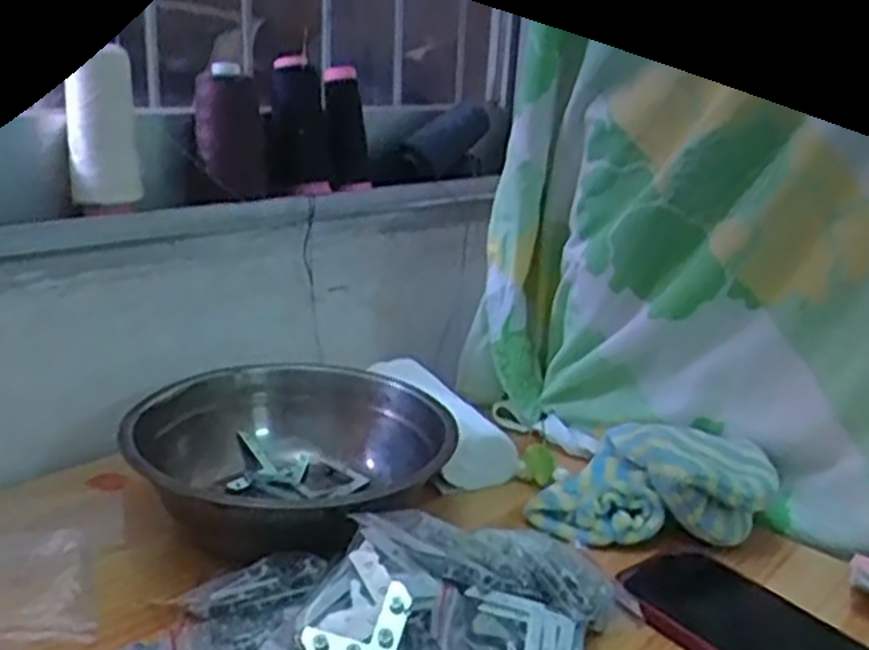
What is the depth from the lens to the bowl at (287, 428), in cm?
59.1
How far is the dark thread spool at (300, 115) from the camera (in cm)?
75.4
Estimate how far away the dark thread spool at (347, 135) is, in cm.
79.4
